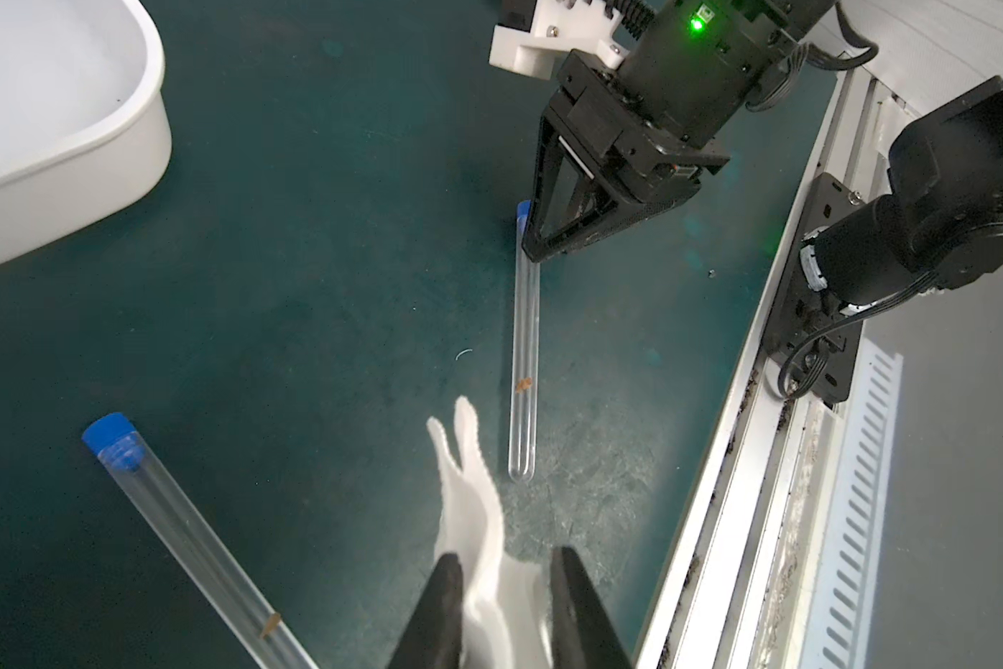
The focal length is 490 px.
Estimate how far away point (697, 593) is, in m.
0.27
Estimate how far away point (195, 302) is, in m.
0.24
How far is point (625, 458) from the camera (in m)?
0.28
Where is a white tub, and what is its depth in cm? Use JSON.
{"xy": [52, 36], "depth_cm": 26.0}
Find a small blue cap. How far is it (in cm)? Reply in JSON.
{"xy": [110, 428], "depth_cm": 20.2}
